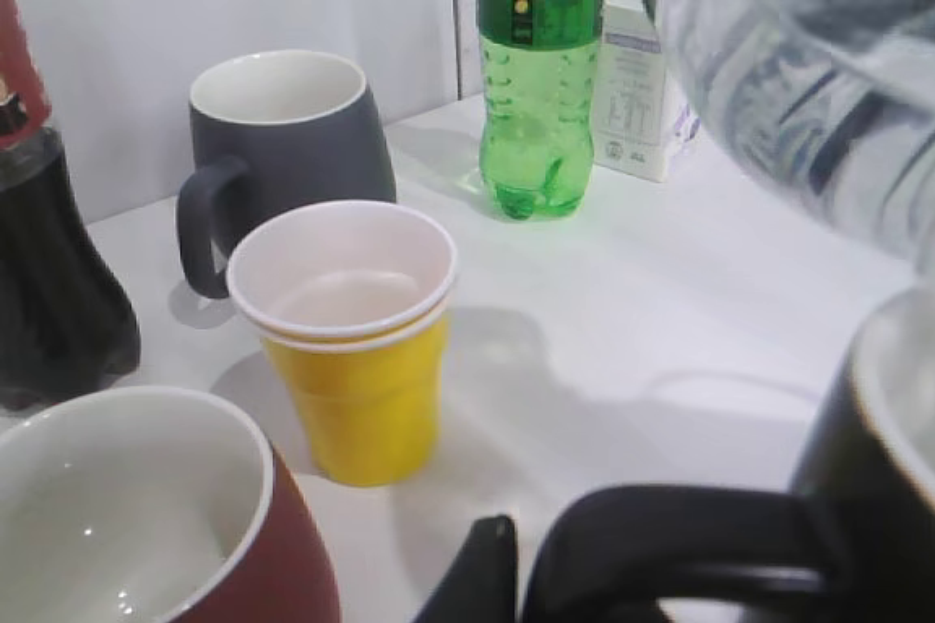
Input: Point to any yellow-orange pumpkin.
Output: I can't spot any yellow-orange pumpkin.
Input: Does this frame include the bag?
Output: no
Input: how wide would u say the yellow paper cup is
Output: ~5.8 centimeters
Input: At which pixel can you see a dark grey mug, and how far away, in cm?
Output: (284, 153), 34.5 centimeters
